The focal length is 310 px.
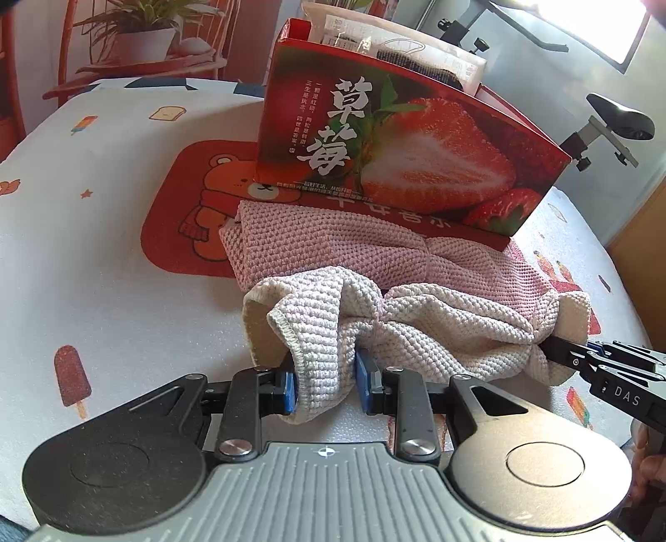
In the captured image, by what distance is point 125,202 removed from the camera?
8.31 inches

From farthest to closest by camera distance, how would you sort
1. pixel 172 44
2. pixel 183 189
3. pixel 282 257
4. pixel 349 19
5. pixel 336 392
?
pixel 172 44 → pixel 349 19 → pixel 183 189 → pixel 282 257 → pixel 336 392

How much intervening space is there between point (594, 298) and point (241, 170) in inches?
19.50

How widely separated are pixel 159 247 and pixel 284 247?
95 millimetres

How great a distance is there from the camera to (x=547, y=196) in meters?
0.51

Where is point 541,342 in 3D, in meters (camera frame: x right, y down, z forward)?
(0.171, 0.048, 0.203)

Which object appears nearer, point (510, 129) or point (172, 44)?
point (510, 129)

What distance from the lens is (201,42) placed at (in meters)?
0.54

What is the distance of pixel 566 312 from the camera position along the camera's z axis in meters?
0.20

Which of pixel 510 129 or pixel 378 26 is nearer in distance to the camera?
pixel 510 129

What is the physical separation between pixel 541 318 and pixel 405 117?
190 mm

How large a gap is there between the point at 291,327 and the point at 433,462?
78 millimetres

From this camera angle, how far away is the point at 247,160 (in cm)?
28.4

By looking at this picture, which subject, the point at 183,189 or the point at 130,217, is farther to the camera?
the point at 183,189

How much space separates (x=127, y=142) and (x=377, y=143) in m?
0.26

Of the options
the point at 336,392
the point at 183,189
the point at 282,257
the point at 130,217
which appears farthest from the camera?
the point at 183,189

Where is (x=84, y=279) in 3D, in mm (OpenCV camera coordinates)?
(-165, -1, 163)

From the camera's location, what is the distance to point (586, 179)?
815 mm

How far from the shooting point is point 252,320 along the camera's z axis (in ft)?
0.47

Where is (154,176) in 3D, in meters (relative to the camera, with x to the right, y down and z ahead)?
(-0.157, -0.094, 0.238)

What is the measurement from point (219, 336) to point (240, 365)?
2.1 cm

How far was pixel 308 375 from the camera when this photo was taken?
0.399 ft

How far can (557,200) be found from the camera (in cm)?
51.7
